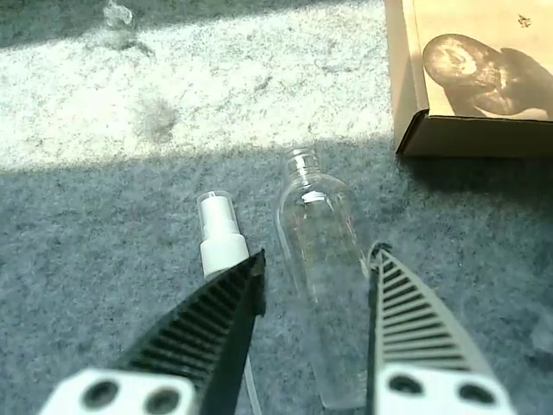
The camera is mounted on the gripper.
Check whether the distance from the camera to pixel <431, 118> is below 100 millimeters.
Nope.
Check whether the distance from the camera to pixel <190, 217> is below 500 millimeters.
Yep.
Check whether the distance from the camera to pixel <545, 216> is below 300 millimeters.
Yep.
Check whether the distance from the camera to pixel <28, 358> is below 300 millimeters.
Yep.
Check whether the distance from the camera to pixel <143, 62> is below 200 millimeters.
Nope.
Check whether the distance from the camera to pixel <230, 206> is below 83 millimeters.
Nope.
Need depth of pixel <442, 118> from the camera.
171 millimeters.
